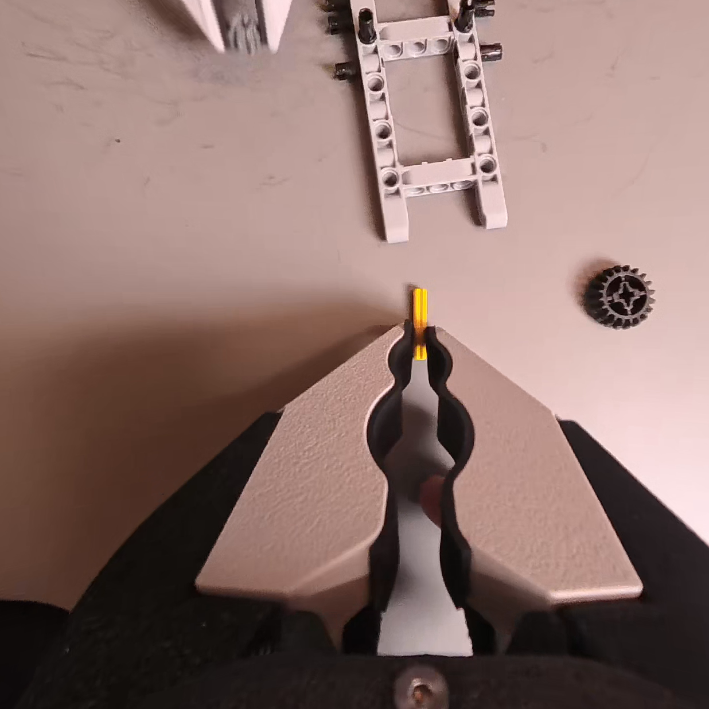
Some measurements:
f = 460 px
Q1. point (442, 689) vs point (579, 106), which is further away
A1. Point (579, 106).

Q2. which one closer to camera, point (184, 34) or point (312, 669)?
A2. Point (312, 669).

Q3. What's the as-the-crow-flies distance from point (128, 201) to point (579, 106) in inches?
A3. 6.2 inches.

Q4. Say how far point (312, 669) is from point (184, 34). (Unit: inches)
A4. 7.7 inches.

